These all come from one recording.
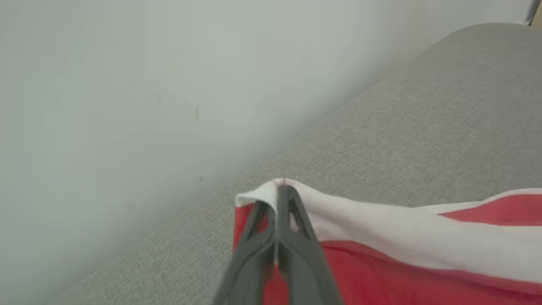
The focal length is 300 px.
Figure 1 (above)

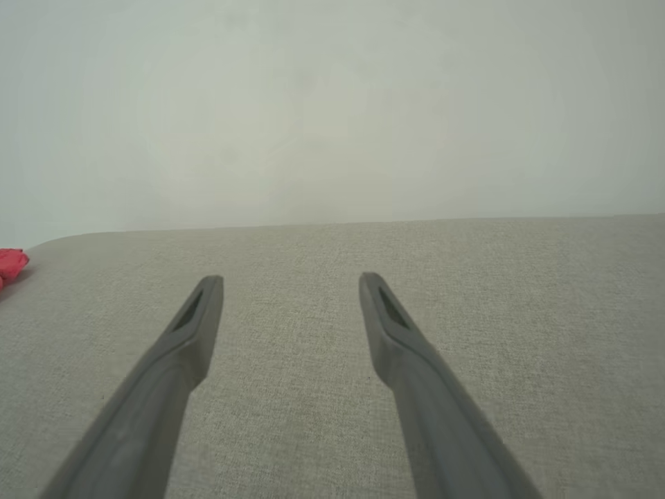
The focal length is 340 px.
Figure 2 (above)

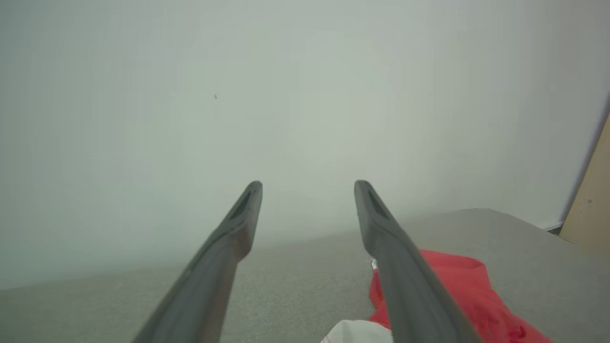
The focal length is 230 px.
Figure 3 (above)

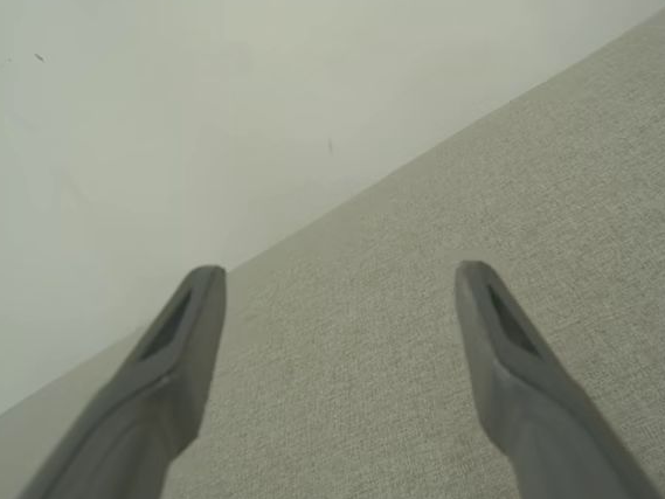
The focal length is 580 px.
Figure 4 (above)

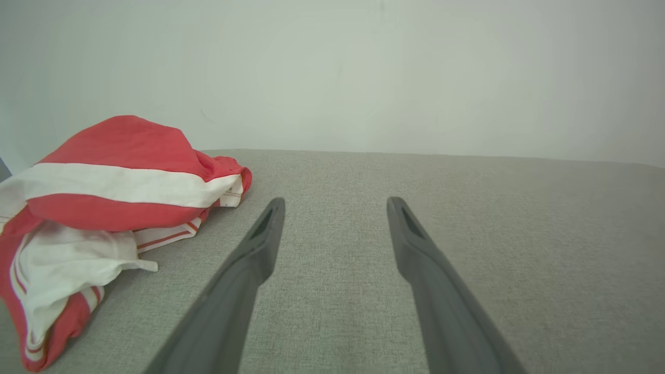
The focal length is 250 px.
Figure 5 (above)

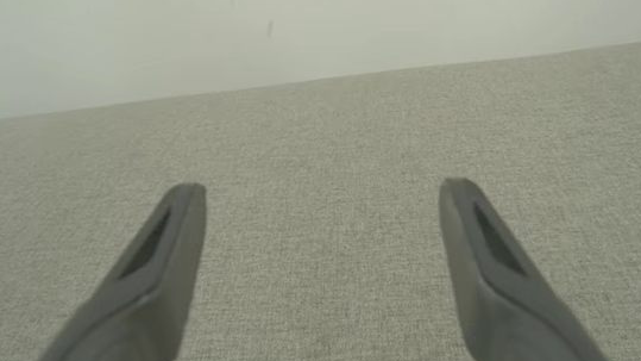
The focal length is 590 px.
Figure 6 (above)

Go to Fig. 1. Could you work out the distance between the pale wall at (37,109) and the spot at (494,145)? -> approx 407 mm
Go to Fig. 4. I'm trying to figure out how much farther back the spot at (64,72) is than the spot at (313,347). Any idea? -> 289 mm.
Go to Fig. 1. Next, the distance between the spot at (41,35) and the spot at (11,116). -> Somewhere around 76 mm.
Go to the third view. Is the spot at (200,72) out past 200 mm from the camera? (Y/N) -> Y
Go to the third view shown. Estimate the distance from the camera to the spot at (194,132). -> About 453 mm.
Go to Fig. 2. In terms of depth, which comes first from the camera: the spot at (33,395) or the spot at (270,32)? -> I'd say the spot at (33,395).
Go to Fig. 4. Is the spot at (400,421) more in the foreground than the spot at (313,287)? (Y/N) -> Y
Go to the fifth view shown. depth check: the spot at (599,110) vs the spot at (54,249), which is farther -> The spot at (599,110), it's more distant.
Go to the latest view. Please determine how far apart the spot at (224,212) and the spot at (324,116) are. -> Estimated: 121 mm.
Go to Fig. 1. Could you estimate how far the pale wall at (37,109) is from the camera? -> Somewhere near 265 mm.
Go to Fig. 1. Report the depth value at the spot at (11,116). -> That's 254 mm.
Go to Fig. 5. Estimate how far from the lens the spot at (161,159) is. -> The camera is 259 mm from the spot at (161,159).
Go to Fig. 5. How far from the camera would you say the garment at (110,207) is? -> Approximately 205 mm.
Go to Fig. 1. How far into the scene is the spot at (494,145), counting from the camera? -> 247 mm from the camera.
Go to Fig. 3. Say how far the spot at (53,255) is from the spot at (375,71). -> Around 793 mm, point to point.
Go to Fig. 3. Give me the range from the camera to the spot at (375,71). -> Estimated at 523 mm.
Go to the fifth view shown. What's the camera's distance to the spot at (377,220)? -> Estimated at 290 mm.
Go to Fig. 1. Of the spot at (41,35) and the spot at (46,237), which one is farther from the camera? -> Looks like the spot at (46,237).
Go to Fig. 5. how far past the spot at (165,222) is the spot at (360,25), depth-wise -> Depth difference is 290 mm.
